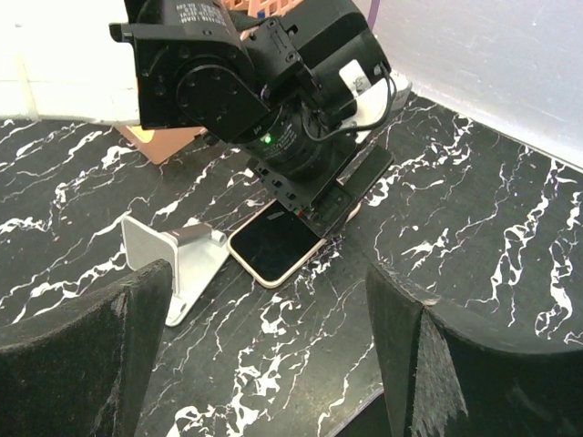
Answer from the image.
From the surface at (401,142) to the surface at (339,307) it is 242 mm.
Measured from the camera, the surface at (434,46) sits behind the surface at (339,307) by 126 mm.
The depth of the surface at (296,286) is 416 mm.
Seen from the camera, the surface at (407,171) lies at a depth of 493 mm.
